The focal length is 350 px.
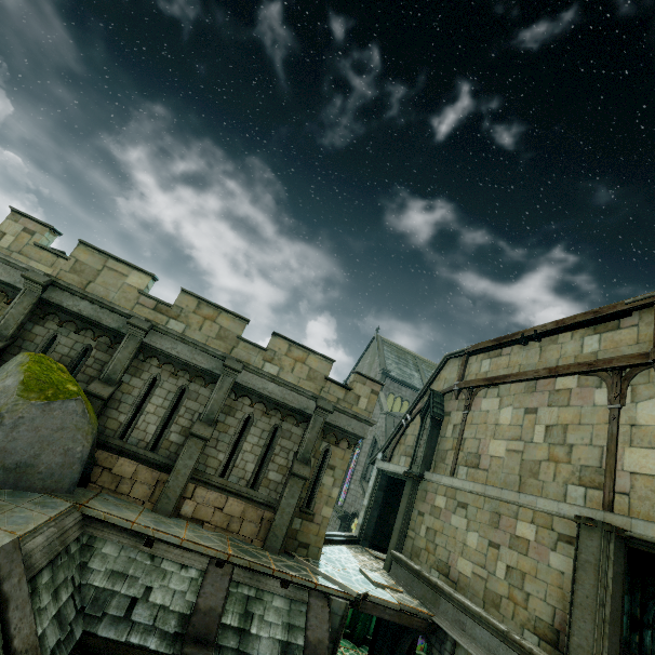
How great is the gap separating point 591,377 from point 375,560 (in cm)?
1163

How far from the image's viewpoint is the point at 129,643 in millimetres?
7113

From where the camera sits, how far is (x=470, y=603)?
9.79 metres

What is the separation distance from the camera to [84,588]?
7476 millimetres

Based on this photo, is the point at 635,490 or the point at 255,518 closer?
the point at 635,490

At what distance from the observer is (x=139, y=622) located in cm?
747

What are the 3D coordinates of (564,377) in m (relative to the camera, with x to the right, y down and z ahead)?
(7.61, 1.64, 11.11)

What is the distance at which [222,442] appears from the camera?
11.4 meters

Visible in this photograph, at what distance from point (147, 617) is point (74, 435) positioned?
465 cm

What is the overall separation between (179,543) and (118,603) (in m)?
1.61

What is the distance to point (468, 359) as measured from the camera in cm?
1620

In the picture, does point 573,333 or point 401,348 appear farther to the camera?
point 401,348

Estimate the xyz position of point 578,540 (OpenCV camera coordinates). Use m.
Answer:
(5.90, 5.04, 8.05)

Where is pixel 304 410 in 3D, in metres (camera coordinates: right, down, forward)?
(-0.83, 2.99, 12.28)

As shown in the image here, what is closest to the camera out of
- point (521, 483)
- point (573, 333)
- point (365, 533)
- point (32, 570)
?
point (32, 570)

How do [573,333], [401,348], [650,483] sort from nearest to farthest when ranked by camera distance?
[650,483] < [573,333] < [401,348]

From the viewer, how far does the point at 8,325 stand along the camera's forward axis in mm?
10156

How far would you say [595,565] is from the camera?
7.50 metres

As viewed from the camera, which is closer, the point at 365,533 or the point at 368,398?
the point at 368,398

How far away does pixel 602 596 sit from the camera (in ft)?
23.7

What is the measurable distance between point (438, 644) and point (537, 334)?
10512 millimetres

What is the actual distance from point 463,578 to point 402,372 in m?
30.1

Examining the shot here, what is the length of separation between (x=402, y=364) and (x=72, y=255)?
118 feet
